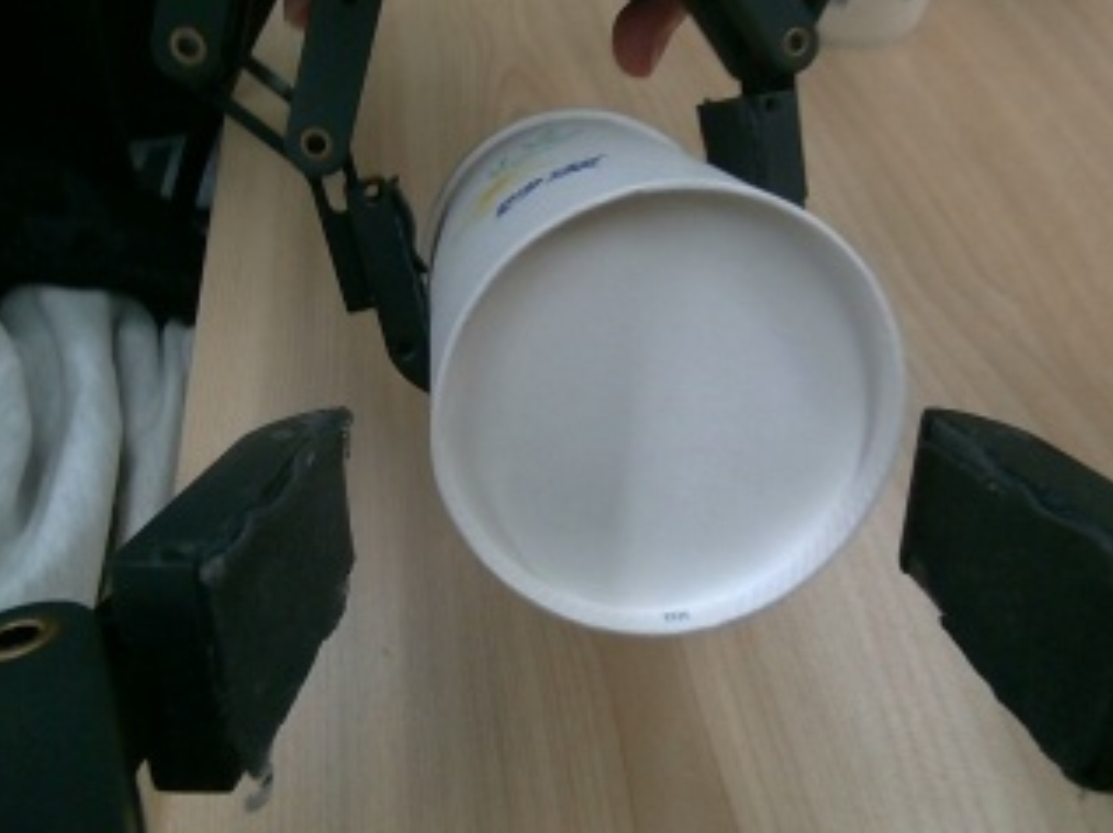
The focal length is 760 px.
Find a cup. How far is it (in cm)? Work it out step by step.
Position in the image: (673, 386)
Endpoints: (432, 371), (901, 371)
Span in pixels = 901 - 432 = 469 px
Physical span ≈ 5.4 cm
Distance from the camera = focal length × physical span / span in pixels = 760 × 5.4 / 469 = 8.8 cm
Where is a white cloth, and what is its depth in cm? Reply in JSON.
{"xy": [1, 414], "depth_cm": 22.6}
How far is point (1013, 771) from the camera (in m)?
0.161
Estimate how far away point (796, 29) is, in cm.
14.1
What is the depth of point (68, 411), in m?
0.240
